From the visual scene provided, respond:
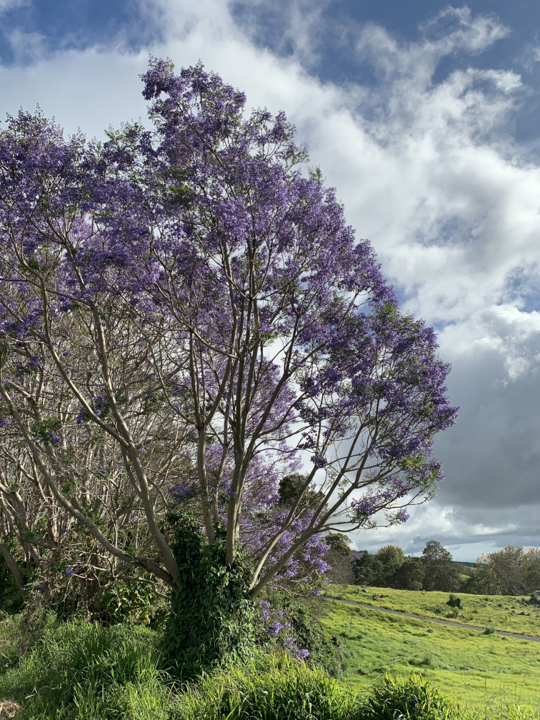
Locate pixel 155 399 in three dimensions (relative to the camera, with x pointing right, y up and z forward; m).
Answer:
(-2.17, -0.75, 8.92)

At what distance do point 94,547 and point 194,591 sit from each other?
127 inches

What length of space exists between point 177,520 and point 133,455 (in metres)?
1.65

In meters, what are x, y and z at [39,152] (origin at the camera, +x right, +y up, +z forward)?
(-3.64, 3.28, 7.45)

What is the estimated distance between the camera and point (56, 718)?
564cm

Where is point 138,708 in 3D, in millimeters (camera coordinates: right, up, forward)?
(-1487, -3928, 5324)

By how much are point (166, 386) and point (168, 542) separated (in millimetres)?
3644

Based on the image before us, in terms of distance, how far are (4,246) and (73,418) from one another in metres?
3.79

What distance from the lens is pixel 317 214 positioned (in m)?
8.21

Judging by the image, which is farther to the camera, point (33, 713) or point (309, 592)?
point (309, 592)

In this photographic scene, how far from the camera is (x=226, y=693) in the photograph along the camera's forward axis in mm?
5527

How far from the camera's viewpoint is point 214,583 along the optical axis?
783 centimetres

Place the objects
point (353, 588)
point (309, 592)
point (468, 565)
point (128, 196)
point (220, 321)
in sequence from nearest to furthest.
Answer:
point (128, 196), point (220, 321), point (309, 592), point (353, 588), point (468, 565)

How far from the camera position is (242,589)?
26.5ft

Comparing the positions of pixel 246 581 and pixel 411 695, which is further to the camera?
pixel 246 581

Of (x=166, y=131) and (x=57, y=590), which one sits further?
(x=57, y=590)

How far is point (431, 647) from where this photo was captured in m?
33.3

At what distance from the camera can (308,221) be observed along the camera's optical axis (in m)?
8.19

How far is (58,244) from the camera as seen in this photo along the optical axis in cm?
901

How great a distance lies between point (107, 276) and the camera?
8.47 metres

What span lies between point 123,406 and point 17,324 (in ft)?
9.12

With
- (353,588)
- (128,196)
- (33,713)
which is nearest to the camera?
(33,713)

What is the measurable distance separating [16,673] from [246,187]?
27.8 ft
